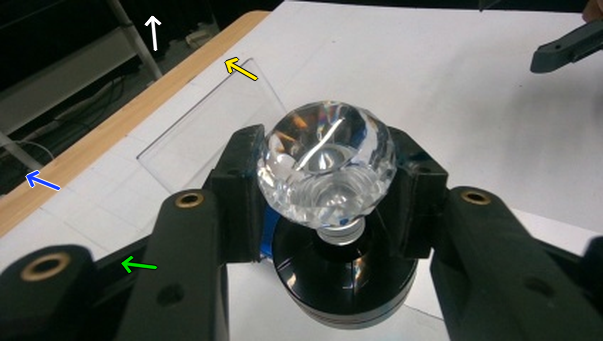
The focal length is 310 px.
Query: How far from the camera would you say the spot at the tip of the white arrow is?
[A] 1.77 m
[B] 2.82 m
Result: A
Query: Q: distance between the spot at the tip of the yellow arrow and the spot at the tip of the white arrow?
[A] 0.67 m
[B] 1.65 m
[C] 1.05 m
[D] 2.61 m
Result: B
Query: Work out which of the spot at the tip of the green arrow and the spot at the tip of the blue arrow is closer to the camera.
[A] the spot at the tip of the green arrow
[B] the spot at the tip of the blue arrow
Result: A
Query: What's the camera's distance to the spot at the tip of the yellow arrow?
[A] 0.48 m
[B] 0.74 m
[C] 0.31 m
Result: A
